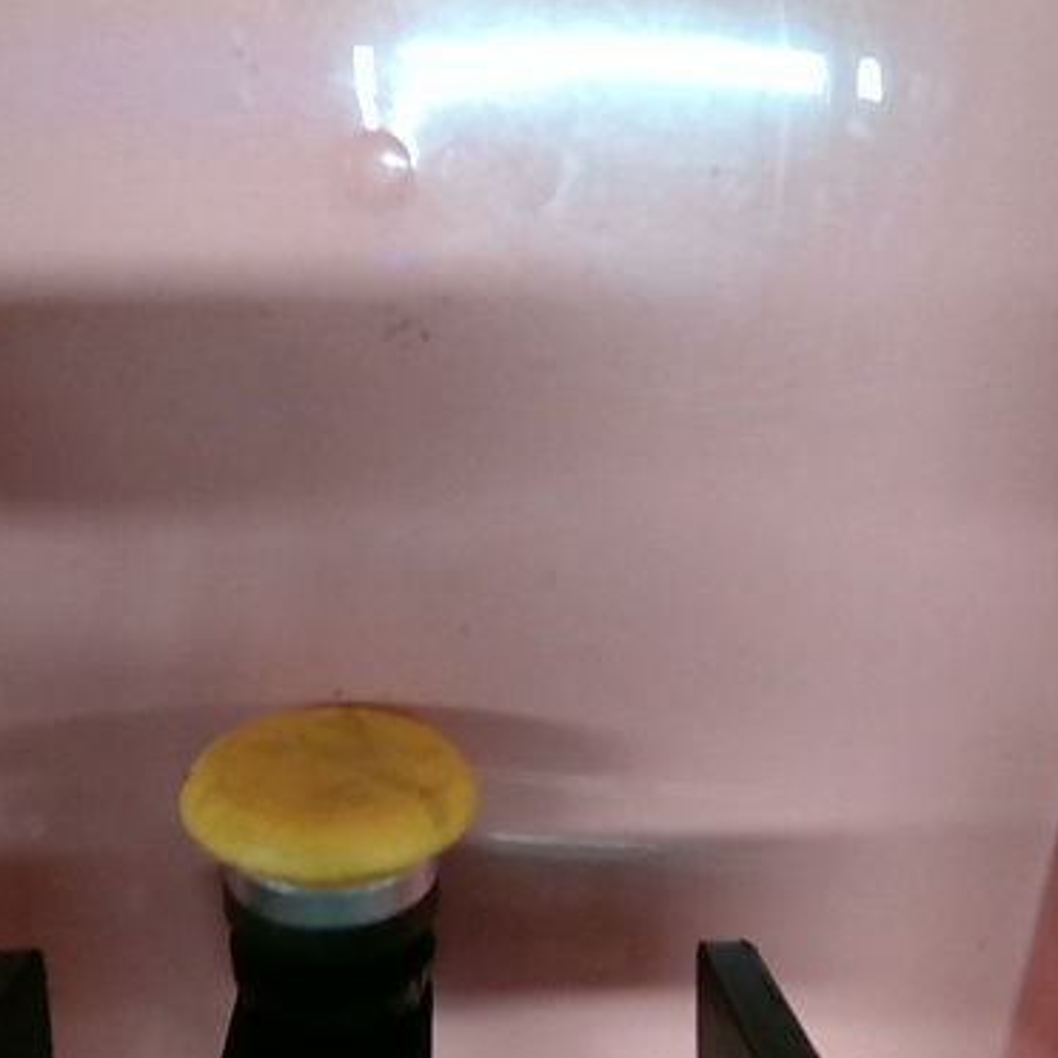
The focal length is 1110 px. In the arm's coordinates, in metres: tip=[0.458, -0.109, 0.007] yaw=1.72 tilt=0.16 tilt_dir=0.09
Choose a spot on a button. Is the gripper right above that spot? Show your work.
Button: pixel (326, 985)
Where the gripper would land: (375, 976)
Error right in the picture ≈ -0.005 m
Error up in the picture ≈ 0.014 m
Picture right, in the arm's axes = (cos(yaw), sin(yaw)) = (cos(1.72), sin(1.72)) = (-0.149, 0.989)
Picture up, in the arm's axes = (-sin(yaw), cos(yaw)) = (-0.989, -0.149)
Move = error right × picture right + error up × picture up = -0.005 × (-0.149, 0.989) + 0.014 × (-0.989, -0.149) = (-0.013, -0.007) m
Goal = tip + move = (0.458, -0.109) + (-0.013, -0.007) = (0.445, -0.116) m
Length of the move = √((-0.013)² + (-0.007)²) = 0.015 m
Lined up (within 0.02 m)? 0.015 < 0.02, so yes
